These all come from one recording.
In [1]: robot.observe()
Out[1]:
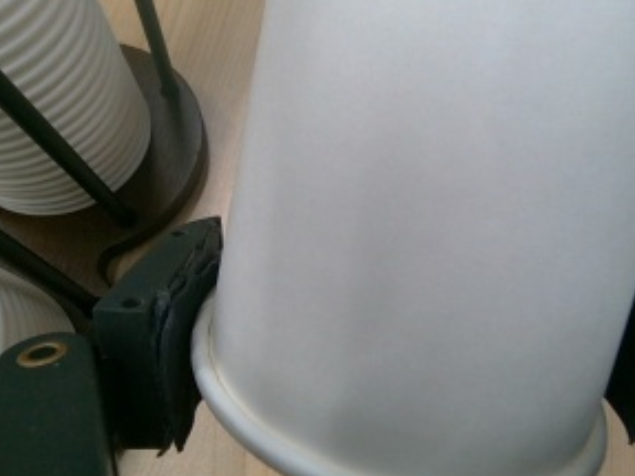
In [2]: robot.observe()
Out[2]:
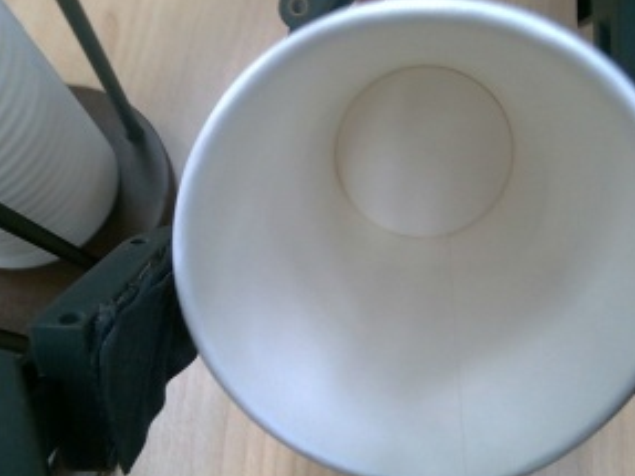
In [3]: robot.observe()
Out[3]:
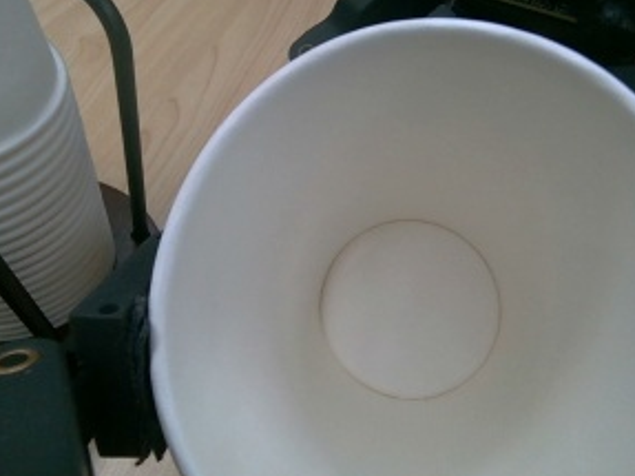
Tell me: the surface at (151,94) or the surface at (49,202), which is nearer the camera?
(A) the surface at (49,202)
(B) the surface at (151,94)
(A)
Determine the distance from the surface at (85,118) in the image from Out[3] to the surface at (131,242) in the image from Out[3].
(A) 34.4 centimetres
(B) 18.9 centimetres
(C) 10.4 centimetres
(C)
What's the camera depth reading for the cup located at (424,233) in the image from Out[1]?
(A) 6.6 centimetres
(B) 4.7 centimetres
(B)
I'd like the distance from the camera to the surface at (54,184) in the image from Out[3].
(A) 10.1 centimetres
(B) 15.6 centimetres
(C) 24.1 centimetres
(B)
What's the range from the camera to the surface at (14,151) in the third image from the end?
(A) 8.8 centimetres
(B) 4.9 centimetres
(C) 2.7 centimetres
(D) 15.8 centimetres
(D)
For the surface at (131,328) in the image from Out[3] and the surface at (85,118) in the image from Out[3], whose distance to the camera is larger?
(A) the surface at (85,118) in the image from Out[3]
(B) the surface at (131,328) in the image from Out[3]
(A)
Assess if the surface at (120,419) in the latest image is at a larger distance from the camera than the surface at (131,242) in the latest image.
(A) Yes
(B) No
(B)
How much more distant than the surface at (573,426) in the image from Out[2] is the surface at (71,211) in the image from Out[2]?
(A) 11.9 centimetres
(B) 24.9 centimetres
(A)
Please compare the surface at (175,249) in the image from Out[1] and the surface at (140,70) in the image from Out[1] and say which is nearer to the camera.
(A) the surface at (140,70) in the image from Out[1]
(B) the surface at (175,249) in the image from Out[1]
(B)
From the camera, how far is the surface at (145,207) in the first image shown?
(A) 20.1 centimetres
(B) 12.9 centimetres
(A)
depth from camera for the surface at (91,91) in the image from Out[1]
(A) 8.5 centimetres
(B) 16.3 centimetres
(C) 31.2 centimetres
(B)
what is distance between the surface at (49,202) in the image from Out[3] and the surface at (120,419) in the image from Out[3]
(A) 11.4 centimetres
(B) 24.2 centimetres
(A)
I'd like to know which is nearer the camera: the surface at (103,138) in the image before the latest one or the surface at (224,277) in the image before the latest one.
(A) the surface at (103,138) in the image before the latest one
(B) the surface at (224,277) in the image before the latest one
(B)
